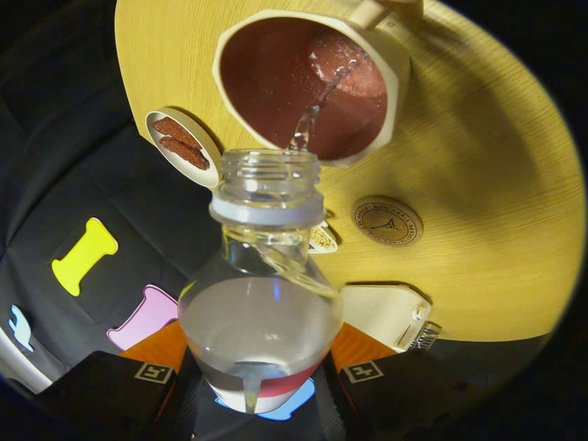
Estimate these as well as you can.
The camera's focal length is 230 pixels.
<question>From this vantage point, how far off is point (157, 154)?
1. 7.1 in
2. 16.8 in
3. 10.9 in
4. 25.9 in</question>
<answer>4.</answer>
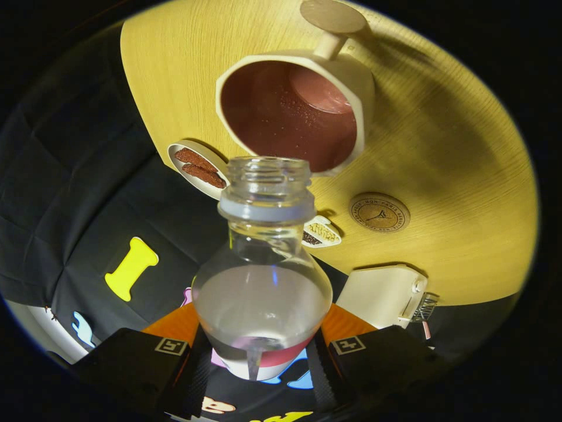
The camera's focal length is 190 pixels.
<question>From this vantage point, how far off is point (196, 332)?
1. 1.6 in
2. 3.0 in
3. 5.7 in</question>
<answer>2.</answer>
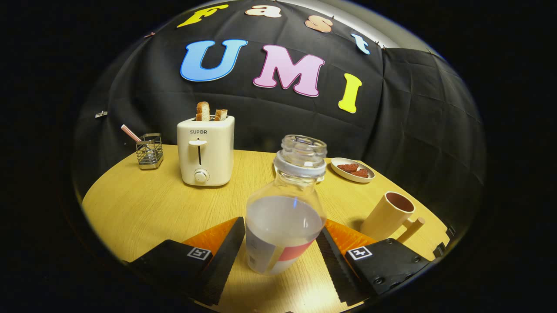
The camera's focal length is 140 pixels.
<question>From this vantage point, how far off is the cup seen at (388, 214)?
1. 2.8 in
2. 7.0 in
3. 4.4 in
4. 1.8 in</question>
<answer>2.</answer>
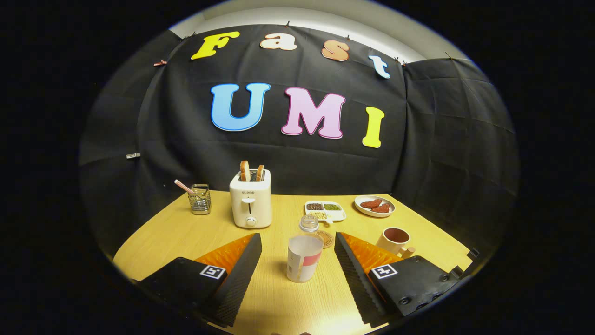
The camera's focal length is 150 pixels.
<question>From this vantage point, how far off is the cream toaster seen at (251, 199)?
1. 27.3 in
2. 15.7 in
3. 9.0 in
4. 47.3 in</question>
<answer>2.</answer>
